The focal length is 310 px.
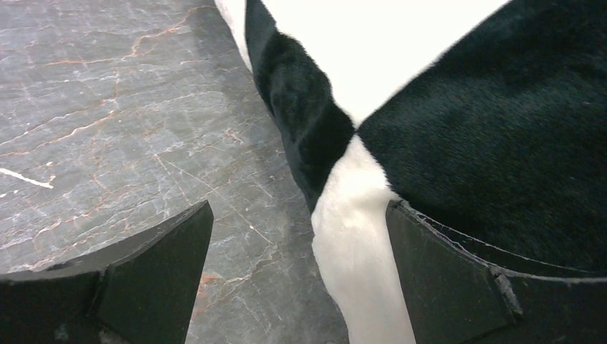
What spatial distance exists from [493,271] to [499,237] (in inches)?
1.99

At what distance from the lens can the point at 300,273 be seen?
0.230 metres

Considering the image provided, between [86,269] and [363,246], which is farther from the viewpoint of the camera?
[363,246]

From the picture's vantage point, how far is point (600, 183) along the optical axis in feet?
0.321

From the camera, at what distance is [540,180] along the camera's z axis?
10.6cm

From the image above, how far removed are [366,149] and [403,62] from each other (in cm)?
4.2

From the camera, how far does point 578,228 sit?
0.099m

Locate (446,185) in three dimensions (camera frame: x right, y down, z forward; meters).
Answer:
(0.057, 0.005, 0.122)

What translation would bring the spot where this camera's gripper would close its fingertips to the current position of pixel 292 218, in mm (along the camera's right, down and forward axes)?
(-6, 21, 107)

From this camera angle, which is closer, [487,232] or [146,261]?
[146,261]

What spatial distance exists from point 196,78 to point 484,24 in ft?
0.944

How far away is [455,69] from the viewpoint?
12.4 centimetres

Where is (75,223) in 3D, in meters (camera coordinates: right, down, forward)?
(-0.158, 0.035, 0.214)

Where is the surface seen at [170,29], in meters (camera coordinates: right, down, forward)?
(-0.162, -0.178, 0.379)

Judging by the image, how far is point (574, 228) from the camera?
100mm

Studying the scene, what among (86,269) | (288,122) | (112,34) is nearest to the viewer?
(86,269)

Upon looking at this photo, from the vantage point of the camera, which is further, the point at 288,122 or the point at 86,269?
the point at 288,122

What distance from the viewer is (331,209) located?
0.180m

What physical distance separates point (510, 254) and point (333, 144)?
0.105 m

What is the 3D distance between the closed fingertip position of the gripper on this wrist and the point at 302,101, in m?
0.079

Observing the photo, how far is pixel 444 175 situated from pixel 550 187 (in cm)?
3.3

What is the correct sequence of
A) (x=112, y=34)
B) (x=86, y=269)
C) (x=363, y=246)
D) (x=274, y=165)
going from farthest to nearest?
(x=112, y=34) → (x=274, y=165) → (x=363, y=246) → (x=86, y=269)

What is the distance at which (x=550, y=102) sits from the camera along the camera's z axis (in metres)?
0.106

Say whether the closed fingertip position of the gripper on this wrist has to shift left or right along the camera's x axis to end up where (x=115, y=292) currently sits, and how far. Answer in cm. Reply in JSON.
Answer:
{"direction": "left", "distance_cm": 4.2}

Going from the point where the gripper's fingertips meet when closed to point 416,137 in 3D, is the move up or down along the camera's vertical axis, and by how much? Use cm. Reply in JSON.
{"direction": "up", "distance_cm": 3.2}

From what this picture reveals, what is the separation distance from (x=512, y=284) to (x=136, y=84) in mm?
340

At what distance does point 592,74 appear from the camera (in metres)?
0.102
